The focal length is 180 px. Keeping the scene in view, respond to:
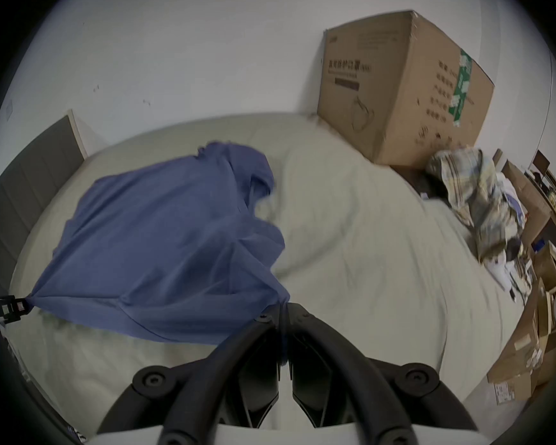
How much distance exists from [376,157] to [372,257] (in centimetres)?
37.5

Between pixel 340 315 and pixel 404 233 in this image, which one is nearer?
pixel 340 315

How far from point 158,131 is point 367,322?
1.04 m

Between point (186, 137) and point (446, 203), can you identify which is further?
point (186, 137)

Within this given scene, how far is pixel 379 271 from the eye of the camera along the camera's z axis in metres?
0.24

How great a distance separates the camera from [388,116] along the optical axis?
1.260 ft

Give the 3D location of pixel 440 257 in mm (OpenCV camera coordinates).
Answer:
(313, 66, 251)

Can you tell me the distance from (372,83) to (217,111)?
0.75 meters

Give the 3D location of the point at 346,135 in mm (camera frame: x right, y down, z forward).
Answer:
(234, -301, 552)

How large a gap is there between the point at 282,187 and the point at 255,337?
0.32m

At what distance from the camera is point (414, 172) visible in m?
0.47

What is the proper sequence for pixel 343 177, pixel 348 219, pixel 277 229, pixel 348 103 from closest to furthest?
1. pixel 277 229
2. pixel 348 219
3. pixel 343 177
4. pixel 348 103

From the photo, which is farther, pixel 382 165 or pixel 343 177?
pixel 382 165

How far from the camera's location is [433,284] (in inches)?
8.51

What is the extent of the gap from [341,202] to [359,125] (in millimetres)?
311

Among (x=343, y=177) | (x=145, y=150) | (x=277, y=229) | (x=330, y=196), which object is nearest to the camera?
(x=277, y=229)

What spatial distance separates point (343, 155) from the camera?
19.43 inches

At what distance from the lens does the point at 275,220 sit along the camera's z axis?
11.77 inches

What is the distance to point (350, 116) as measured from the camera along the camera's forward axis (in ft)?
1.61

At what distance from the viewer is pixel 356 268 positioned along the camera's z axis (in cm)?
24.2

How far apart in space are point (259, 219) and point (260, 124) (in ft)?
1.81

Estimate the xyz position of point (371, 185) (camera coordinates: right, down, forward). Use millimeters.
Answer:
(223, -90, 393)

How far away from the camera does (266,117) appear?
0.75 meters
